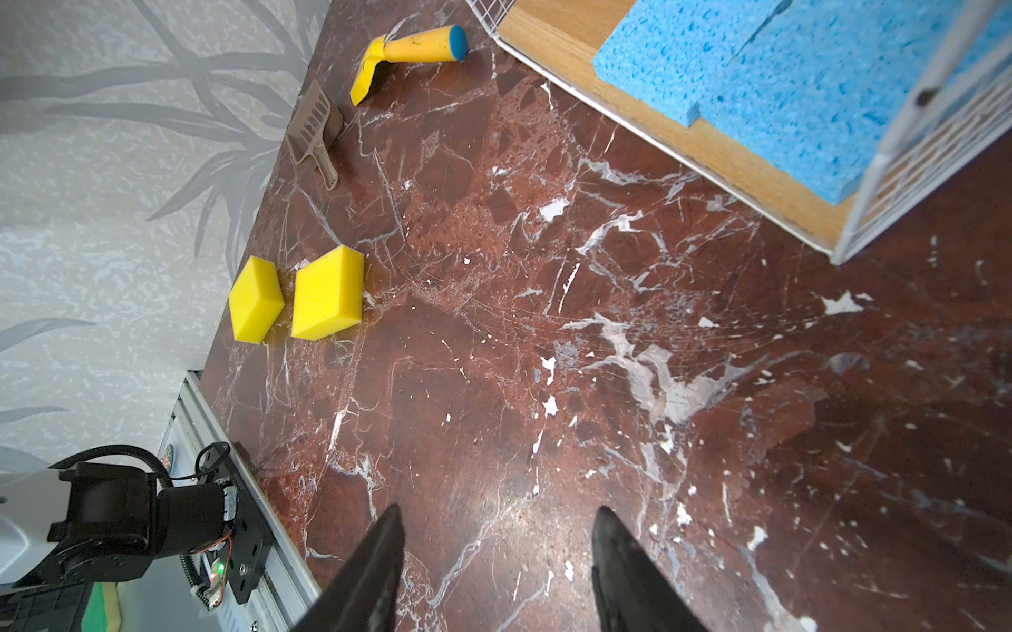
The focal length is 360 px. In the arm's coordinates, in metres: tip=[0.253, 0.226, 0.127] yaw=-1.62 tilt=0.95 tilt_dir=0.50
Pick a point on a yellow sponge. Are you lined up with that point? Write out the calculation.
Yellow sponge: at (328, 282)
Where the gripper would land if it went straight down: (623, 479)
Gap right in the image ≈ -0.260 m
Gap up in the image ≈ 0.157 m
Image right, in the arm's axes = (cos(yaw), sin(yaw)) = (cos(-1.62), sin(-1.62)) = (-0.049, -0.999)
Image up, in the arm's axes = (-sin(yaw), cos(yaw)) = (0.999, -0.049)
Move = gap right × image right + gap up × image up = -0.260 × (-0.049, -0.999) + 0.157 × (0.999, -0.049) = (0.170, 0.252) m
Goal = tip + move = (0.253, 0.226) + (0.170, 0.252) = (0.423, 0.478) m
Distance to move = √(0.170² + 0.252²) = 0.304 m
Lined up (within 0.02 m)? 0.304 ≥ 0.02, so no
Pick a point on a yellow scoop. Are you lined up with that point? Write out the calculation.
Yellow scoop: at (440, 45)
Where the gripper would land if it went straight down: (623, 479)
Gap right in the image ≈ -0.118 m
Gap up in the image ≈ 0.345 m
Image right, in the arm's axes = (cos(yaw), sin(yaw)) = (cos(-1.62), sin(-1.62)) = (-0.049, -0.999)
Image up, in the arm's axes = (-sin(yaw), cos(yaw)) = (0.999, -0.049)
Move = gap right × image right + gap up × image up = -0.118 × (-0.049, -0.999) + 0.345 × (0.999, -0.049) = (0.350, 0.101) m
Goal = tip + move = (0.253, 0.226) + (0.350, 0.101) = (0.603, 0.327) m
Distance to move = √(0.350² + 0.101²) = 0.364 m
Lined up (within 0.02 m)? 0.364 ≥ 0.02, so no
